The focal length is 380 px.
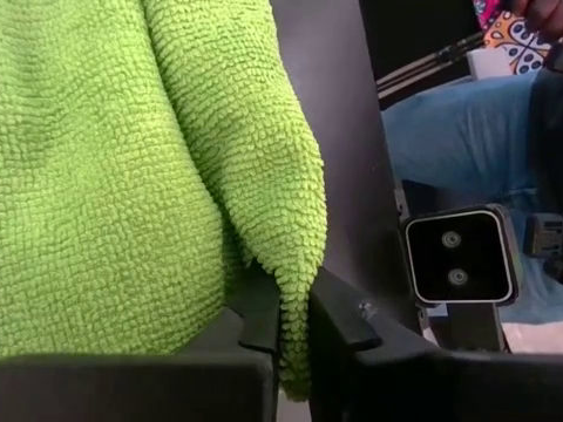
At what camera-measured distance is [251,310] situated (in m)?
0.072

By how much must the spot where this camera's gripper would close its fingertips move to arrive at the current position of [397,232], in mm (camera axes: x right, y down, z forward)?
(60, -8, 99)

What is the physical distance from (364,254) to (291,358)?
4.22 inches

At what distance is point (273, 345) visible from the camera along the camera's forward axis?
2.42 inches

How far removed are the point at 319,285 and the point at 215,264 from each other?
0.089 feet

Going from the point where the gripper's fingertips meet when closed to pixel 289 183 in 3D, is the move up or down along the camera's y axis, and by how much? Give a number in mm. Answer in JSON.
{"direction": "up", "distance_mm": 27}

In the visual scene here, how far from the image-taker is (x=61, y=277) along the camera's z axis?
0.077 meters

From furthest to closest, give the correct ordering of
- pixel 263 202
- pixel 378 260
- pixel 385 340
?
pixel 378 260
pixel 263 202
pixel 385 340

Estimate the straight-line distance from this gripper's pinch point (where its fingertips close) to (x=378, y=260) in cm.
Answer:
9.4

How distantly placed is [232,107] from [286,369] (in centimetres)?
6.4

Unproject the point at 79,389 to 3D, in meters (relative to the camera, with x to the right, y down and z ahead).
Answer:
(-0.019, 0.017, 0.034)

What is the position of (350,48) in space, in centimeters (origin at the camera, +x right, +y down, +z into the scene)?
(3.6, -8.7, 20.7)

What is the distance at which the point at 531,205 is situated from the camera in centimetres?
72.3

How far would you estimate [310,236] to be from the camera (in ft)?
0.296

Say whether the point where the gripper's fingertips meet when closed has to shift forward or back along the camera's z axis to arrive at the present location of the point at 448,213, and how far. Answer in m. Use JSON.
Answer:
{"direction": "forward", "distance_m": 0.080}

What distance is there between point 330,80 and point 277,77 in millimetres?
94

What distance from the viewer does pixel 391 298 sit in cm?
19.5

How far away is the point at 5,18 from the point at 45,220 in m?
0.050

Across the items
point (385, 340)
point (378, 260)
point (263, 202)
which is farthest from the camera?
point (378, 260)

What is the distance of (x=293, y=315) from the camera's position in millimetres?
84

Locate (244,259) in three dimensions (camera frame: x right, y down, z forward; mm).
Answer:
(-10, 13, 103)

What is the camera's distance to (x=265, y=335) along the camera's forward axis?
63mm

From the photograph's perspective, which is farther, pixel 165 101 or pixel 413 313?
pixel 413 313

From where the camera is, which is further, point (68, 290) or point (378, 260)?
point (378, 260)

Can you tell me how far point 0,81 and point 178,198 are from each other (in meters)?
0.045

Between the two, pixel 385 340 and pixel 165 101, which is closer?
pixel 385 340

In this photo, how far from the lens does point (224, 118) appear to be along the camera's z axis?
0.095m
